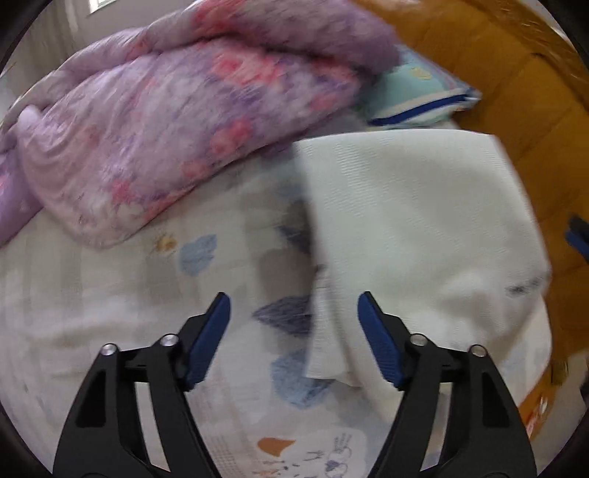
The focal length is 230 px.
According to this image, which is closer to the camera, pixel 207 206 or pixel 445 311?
pixel 445 311

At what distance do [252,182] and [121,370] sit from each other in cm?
27.7

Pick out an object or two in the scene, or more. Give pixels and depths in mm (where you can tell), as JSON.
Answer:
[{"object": "cloud-print sheet", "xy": [110, 294], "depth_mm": 212}, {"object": "teal pillow", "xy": [416, 96], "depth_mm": 421}, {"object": "purple floral quilt", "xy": [166, 128], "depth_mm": 235}, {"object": "folded white waffle-knit garment", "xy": [416, 228]}, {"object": "wooden headboard", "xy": [497, 73]}]

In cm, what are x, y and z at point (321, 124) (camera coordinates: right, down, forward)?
(4.2, -20.1, 36.2)

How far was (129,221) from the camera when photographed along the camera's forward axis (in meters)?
0.251

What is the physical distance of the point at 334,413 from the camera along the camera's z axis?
18.3 centimetres

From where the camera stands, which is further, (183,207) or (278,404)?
(183,207)

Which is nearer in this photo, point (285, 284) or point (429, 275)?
point (429, 275)

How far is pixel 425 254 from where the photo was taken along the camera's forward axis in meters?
0.177

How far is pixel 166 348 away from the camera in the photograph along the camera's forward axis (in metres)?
0.070

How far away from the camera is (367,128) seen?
0.381m

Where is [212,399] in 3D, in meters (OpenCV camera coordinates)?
(-0.088, 0.166, 0.181)

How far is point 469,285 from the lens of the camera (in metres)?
0.169

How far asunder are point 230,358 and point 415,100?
623mm

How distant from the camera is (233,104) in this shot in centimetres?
25.1

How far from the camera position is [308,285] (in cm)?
24.9

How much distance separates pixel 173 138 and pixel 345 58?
30.4 cm

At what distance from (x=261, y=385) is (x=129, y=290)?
19.3 centimetres
